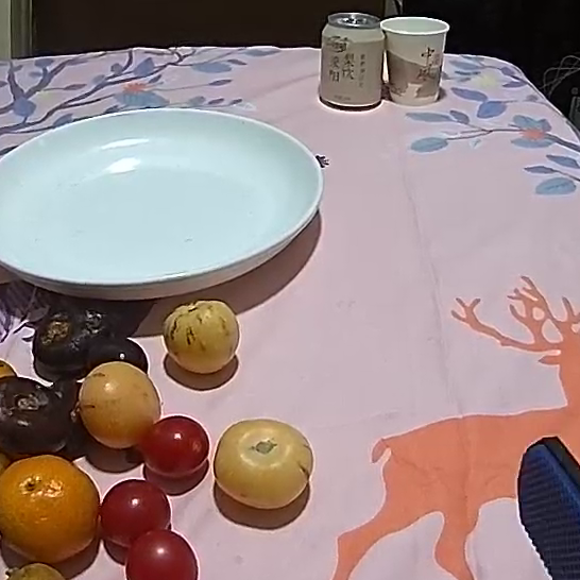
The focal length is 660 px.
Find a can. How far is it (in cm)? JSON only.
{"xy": [352, 45], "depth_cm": 61.7}
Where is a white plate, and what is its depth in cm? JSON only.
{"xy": [134, 203], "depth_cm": 48.9}
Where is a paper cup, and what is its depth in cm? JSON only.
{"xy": [411, 39], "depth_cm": 62.1}
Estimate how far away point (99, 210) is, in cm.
48.2
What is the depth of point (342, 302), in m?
0.401
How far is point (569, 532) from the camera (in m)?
0.086
